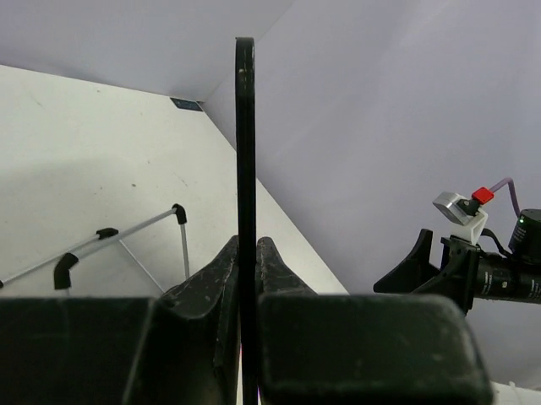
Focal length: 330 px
Input: I want the depth gap: how far behind point (51,329) is point (204,97)? Tell me briefly.
Output: Something like 84.7 cm.
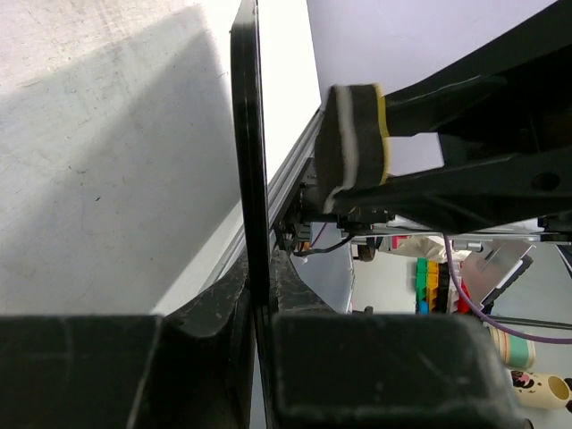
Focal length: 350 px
Input: I want the depth gap: how far behind point (219,63) is point (295,170)? Tell me briefly.
Output: Something like 21.2 cm.
